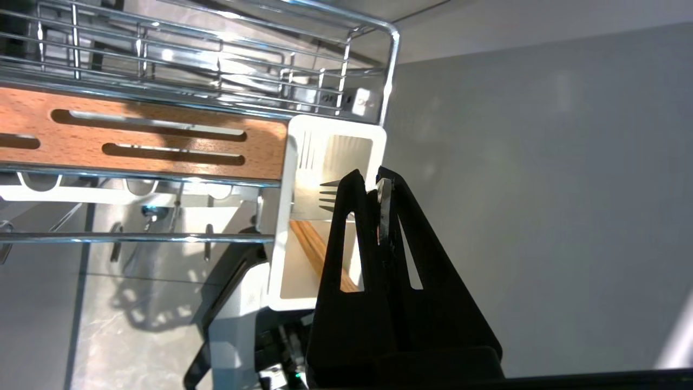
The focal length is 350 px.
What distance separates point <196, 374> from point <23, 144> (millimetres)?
roughly 635 mm
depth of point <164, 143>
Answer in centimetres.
roughly 23.9 cm
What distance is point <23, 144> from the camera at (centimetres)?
roughly 21.4 cm
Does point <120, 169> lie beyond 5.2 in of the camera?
yes
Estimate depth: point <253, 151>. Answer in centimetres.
roughly 26.3 cm
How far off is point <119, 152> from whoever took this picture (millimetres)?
roughly 235 mm
